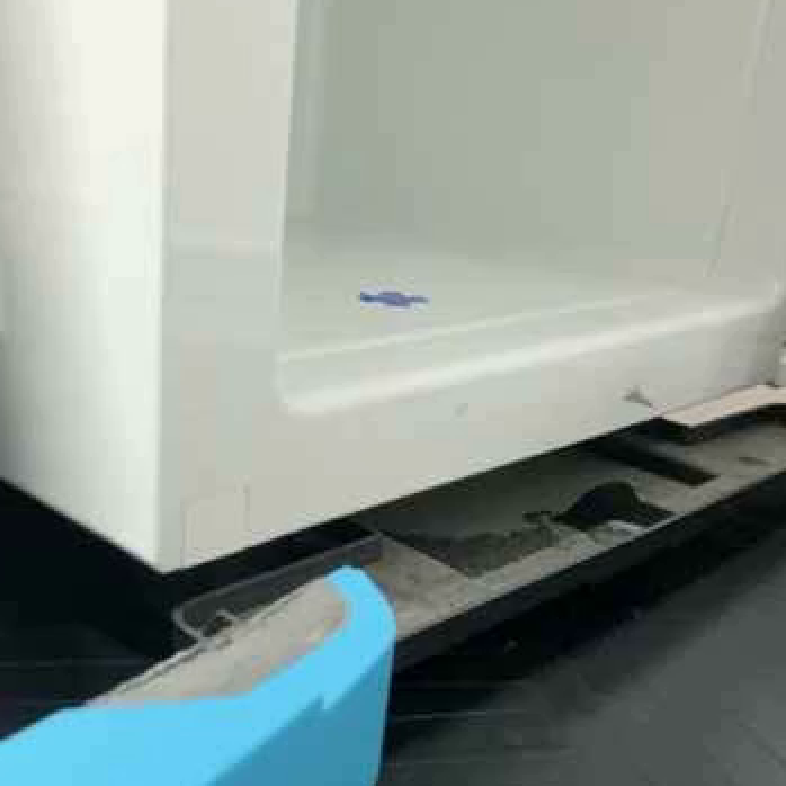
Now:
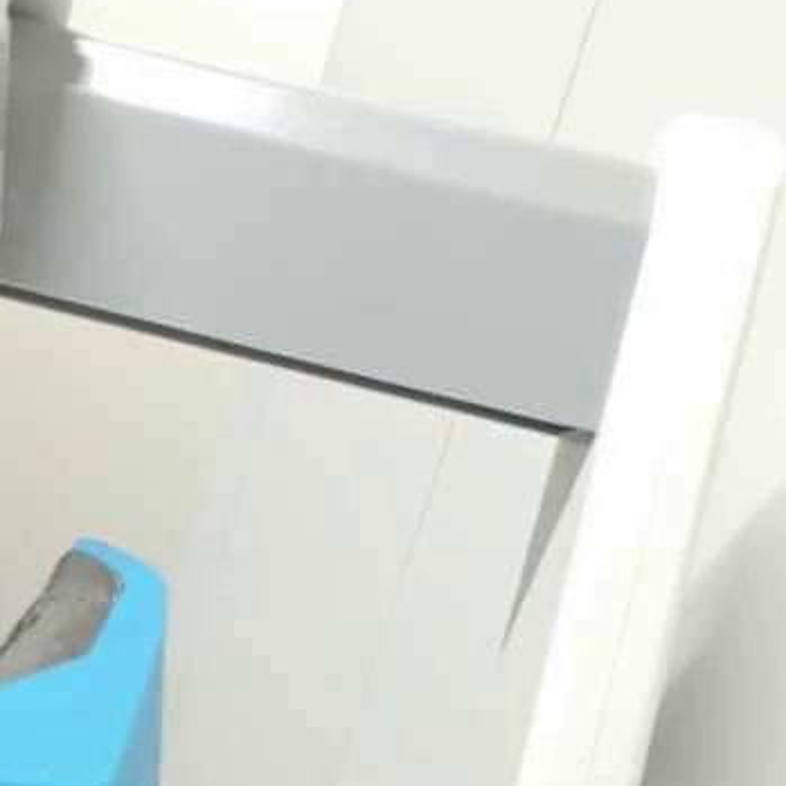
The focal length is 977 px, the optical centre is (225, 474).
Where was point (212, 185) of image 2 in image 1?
out of view
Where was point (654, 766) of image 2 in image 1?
out of view
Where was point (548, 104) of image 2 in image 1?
out of view
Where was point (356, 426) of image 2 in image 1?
out of view
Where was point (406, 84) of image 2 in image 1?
out of view
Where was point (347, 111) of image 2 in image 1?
out of view
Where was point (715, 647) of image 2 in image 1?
out of view
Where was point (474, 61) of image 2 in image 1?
out of view
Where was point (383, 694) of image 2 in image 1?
out of view
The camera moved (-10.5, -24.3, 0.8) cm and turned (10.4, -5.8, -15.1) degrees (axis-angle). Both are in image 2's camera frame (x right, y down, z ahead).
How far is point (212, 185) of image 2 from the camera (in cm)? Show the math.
Same point in image 1: out of view, so can't triangulate
Estimated depth ≈ 17.9 cm
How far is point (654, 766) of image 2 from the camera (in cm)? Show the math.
Same point in image 1: out of view, so can't triangulate
Estimated depth ≈ 24.7 cm
